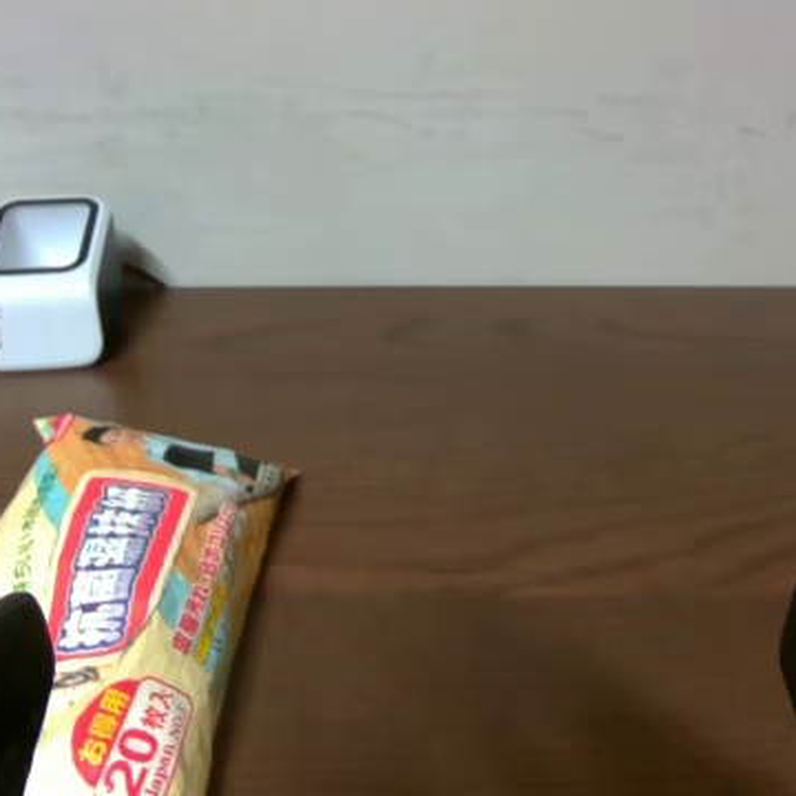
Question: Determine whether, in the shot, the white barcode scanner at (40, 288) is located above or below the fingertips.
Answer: Above

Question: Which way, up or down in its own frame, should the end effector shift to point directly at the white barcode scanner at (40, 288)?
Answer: Down

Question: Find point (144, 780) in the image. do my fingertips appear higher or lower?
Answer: Higher

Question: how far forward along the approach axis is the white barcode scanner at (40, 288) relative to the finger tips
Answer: 37.3 cm

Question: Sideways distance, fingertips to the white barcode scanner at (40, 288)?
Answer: Left by 23.7 cm

